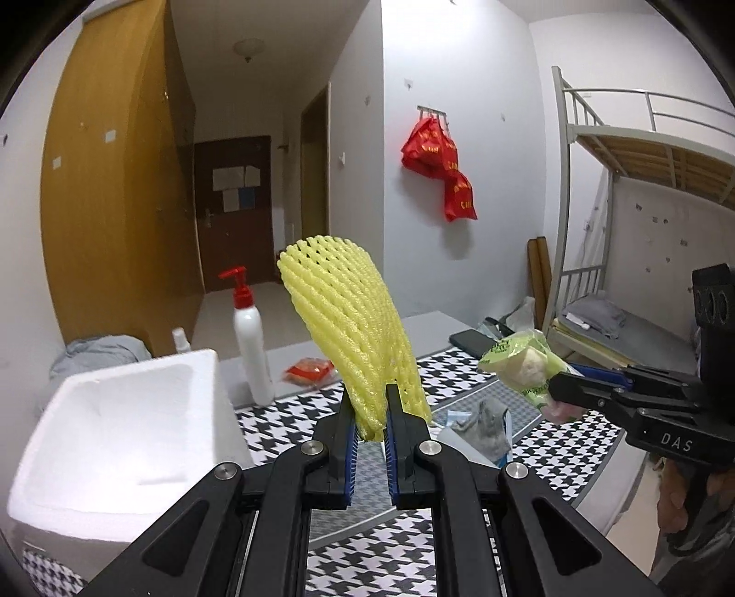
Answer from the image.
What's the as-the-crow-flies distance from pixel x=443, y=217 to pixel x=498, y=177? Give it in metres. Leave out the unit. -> 0.599
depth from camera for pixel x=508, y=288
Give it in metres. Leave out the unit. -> 2.017
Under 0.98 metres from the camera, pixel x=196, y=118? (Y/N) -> N
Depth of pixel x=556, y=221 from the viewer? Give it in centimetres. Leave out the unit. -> 190.1
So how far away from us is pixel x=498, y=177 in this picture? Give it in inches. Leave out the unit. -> 63.1
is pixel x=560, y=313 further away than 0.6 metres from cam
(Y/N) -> Y
